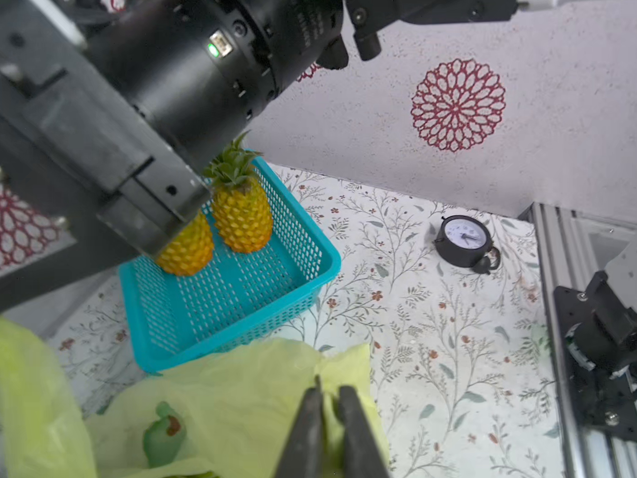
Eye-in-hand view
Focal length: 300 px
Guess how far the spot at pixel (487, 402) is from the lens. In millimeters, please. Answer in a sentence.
The spot at pixel (487, 402) has a depth from the camera of 384 millimeters.
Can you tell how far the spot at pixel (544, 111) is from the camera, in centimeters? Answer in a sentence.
In camera coordinates, the spot at pixel (544, 111) has a depth of 51.4 centimeters.
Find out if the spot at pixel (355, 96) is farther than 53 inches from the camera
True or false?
false
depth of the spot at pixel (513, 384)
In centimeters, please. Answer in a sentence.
The spot at pixel (513, 384) is at a depth of 39.6 centimeters.
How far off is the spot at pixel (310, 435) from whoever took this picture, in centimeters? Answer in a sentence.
The z-distance from the camera to the spot at pixel (310, 435) is 7.4 centimeters.
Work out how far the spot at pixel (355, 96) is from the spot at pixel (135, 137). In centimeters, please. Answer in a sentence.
The straight-line distance between the spot at pixel (355, 96) and the spot at pixel (135, 137) is 60.4 centimeters.
